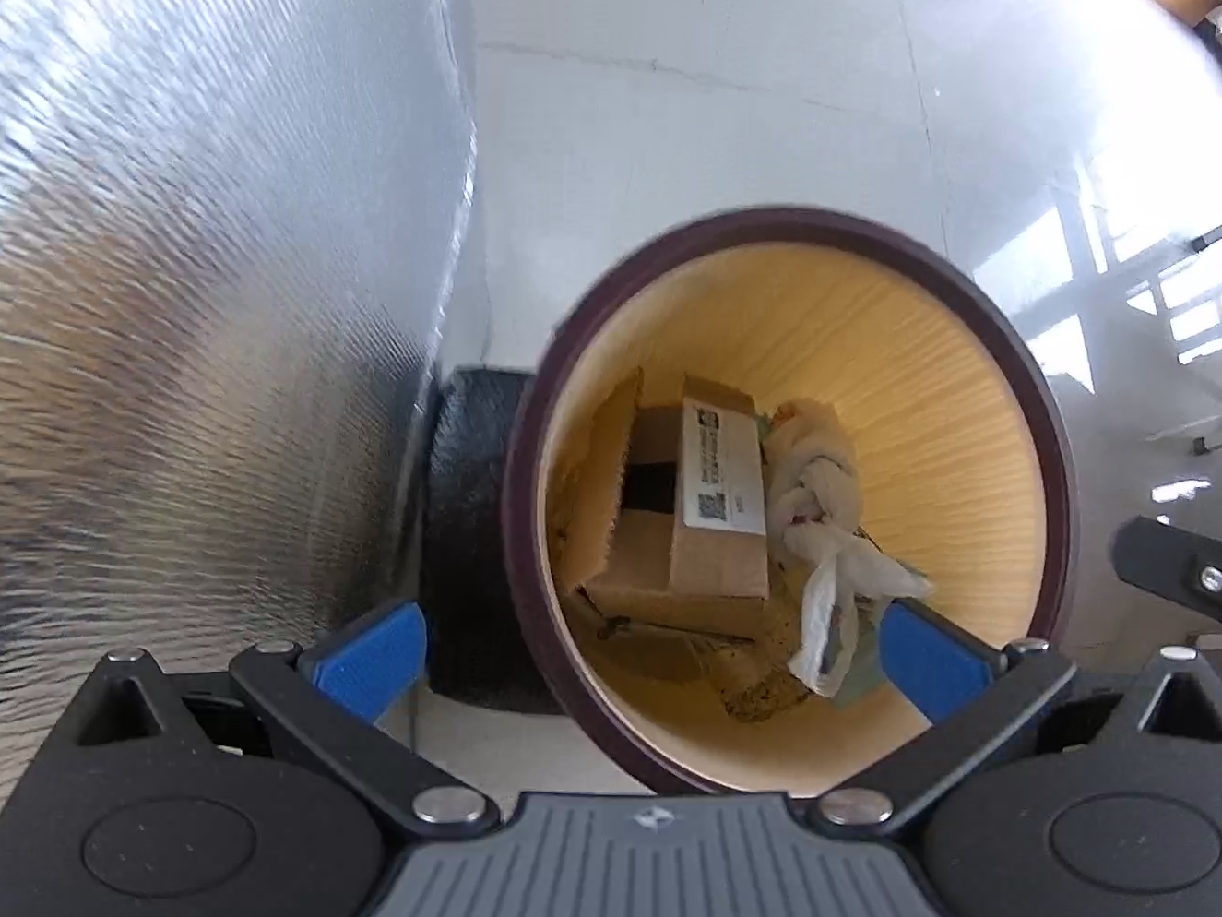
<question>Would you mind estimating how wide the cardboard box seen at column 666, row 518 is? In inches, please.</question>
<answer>3.5 in.</answer>
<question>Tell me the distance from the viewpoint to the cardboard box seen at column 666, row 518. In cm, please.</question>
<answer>31.5 cm.</answer>
